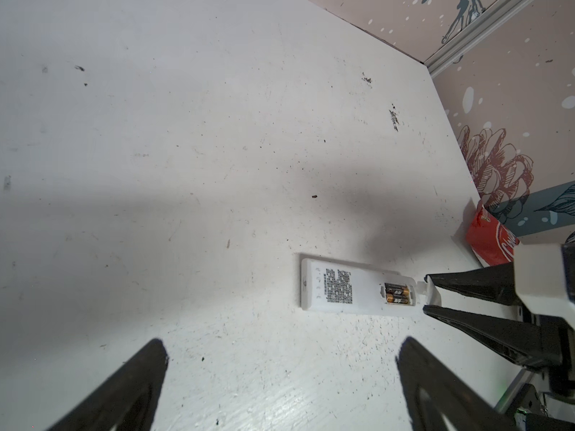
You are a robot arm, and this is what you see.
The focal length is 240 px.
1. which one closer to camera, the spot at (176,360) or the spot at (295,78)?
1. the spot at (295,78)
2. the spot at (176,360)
2. the spot at (176,360)
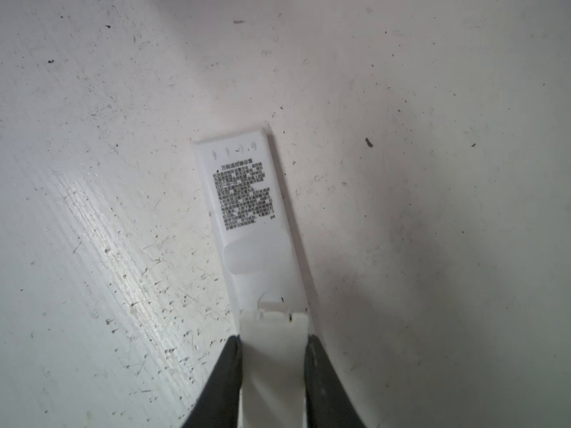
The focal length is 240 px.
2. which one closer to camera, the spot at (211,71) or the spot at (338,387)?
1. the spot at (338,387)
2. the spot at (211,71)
1. the spot at (338,387)
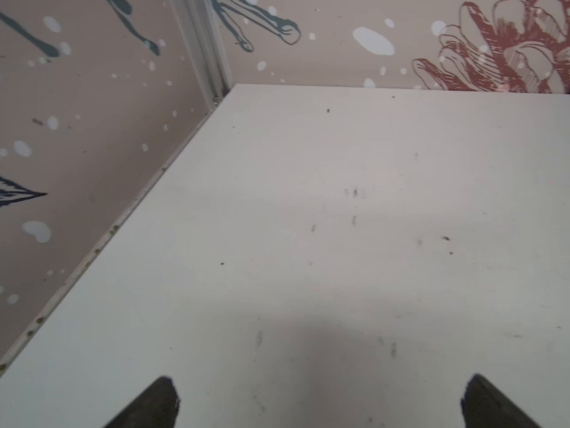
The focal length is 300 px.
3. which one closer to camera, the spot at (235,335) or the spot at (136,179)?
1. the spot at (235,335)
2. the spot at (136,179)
1. the spot at (235,335)
